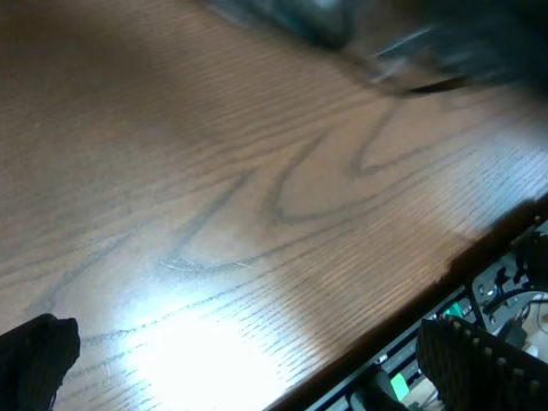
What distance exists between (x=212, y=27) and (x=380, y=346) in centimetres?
33.0

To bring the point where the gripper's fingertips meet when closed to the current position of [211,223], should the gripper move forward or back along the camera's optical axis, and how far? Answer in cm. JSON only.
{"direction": "forward", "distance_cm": 21.1}

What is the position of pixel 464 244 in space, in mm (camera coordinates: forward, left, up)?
(431, -214, -45)

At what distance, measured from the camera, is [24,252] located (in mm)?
249

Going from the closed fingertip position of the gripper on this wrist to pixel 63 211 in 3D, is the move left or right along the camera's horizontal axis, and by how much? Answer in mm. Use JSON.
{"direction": "left", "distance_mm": 146}

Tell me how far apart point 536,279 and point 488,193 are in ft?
0.342

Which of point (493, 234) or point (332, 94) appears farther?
point (493, 234)

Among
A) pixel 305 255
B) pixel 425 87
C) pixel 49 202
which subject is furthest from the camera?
pixel 425 87

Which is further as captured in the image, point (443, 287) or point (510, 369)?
point (443, 287)

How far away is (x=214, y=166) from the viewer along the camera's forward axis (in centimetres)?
30.6

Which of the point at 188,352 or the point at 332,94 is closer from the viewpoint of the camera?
the point at 188,352

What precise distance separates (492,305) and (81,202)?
0.422 metres

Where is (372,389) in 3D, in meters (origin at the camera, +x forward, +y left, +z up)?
(0.346, -0.090, -0.170)

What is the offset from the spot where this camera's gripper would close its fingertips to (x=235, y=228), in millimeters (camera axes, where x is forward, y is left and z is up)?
(220, 26, 14)

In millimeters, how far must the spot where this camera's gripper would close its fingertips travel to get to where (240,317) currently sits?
234

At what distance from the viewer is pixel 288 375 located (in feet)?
1.114

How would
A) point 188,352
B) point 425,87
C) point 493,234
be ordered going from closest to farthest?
point 188,352, point 425,87, point 493,234

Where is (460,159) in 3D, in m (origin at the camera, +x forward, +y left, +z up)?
(0.426, -0.207, 0.052)

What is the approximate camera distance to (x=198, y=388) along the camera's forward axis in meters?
0.304

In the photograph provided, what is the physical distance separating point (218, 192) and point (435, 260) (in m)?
0.255

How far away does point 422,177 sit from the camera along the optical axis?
0.403 m

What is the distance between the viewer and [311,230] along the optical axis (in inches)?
13.64

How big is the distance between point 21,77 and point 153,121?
0.094 meters

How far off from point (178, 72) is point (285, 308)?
0.223m

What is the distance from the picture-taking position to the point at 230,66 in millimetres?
311

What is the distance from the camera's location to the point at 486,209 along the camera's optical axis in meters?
0.445

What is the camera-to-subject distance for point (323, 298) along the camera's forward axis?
1.161ft
